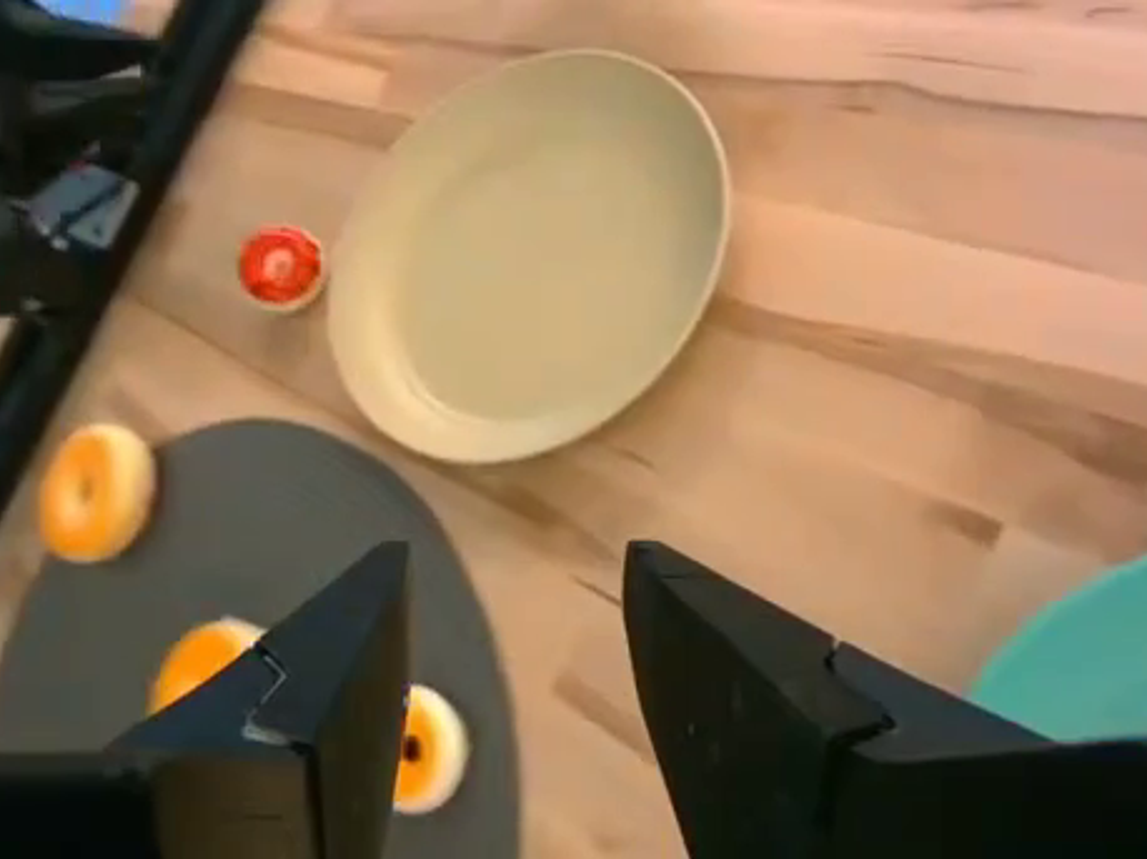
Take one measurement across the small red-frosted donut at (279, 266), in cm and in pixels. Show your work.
True size ≈ 4.6 cm
Opposite edges: (281, 226), (281, 309)
Size in pixels = 309 − 226 = 83 px
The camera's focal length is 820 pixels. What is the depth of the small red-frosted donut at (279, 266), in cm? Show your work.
Depth = focal length × true size ÷ size in pixels = 820 × 4.6 ÷ 83 = 45.4 cm
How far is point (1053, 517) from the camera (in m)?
0.255
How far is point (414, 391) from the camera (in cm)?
39.4
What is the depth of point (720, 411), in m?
0.319
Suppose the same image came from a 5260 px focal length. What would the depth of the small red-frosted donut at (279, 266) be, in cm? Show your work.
Depth = focal length × true size ÷ size in pixels = 5260 × 4.6 ÷ 83 = 291.5 cm
